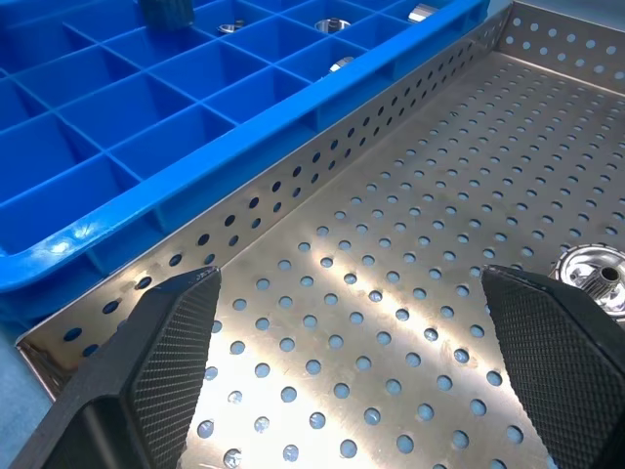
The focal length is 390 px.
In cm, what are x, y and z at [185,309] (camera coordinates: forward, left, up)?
(7.6, 2.4, -1.5)

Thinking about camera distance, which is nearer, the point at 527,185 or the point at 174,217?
the point at 174,217

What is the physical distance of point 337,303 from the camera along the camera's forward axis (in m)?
0.204

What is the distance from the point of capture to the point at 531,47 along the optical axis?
364mm

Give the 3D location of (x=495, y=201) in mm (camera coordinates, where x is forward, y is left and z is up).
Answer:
(255, -126, 22)

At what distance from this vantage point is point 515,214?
0.249 meters

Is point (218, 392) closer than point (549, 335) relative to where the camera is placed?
No

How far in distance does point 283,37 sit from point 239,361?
25.1 cm

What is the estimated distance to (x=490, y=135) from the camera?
300 mm

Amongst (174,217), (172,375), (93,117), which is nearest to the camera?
(172,375)

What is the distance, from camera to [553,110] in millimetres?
323

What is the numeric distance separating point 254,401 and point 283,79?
19.9 cm

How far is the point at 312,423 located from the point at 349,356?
3.6cm

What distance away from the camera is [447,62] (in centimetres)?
30.9

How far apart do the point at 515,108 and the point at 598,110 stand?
2.84 inches

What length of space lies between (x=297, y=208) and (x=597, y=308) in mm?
185

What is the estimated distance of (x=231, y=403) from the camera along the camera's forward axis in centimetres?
17.1

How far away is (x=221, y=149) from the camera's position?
0.581 feet

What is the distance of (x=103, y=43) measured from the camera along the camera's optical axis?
0.264 meters

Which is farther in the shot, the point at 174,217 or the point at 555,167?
the point at 555,167

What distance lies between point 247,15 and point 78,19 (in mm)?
130

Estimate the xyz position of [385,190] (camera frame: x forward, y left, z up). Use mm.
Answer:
(259, -53, 30)

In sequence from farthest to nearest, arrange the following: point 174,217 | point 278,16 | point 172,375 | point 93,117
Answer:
point 278,16, point 93,117, point 174,217, point 172,375
